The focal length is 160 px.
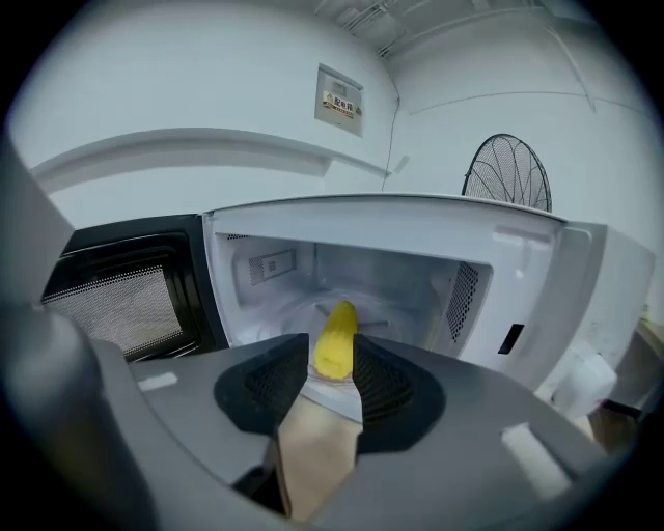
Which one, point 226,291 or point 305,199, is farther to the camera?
point 226,291

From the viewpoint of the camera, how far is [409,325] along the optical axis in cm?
27.2

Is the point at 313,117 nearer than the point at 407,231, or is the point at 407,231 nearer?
the point at 407,231

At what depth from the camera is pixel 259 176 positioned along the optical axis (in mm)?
877

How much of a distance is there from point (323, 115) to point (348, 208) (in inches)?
49.52

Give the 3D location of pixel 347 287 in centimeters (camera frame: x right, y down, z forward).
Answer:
(4.0, 7.1, 41.9)

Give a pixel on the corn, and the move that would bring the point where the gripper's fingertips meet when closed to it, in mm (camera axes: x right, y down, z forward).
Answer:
(337, 337), offset (14, 39, 73)

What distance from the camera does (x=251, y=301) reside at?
10.77 inches

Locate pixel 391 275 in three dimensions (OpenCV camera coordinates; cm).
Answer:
(13.8, 3.2, 35.1)

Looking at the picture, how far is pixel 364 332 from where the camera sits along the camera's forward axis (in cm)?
26.1

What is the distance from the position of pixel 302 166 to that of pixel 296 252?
0.915m

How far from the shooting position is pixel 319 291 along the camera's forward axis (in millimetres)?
417

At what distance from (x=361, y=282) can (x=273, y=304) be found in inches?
8.78

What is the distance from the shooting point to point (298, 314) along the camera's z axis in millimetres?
315

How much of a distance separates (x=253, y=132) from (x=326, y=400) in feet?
3.615

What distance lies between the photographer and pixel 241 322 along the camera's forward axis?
24.2 centimetres

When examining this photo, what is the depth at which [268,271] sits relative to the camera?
324 mm

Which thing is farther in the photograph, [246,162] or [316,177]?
[316,177]
